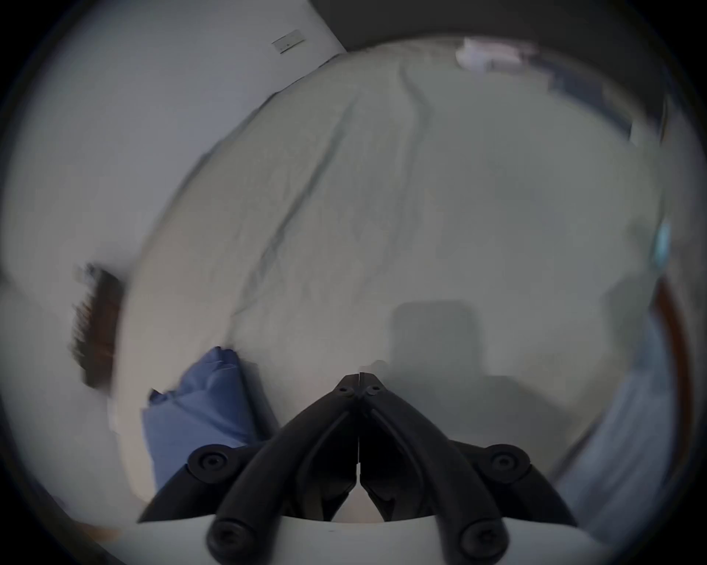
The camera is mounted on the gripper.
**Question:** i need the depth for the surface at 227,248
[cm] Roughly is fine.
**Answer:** About 25 cm

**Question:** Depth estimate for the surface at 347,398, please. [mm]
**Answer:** About 79 mm

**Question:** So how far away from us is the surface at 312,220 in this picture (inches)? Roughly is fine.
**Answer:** About 8 in

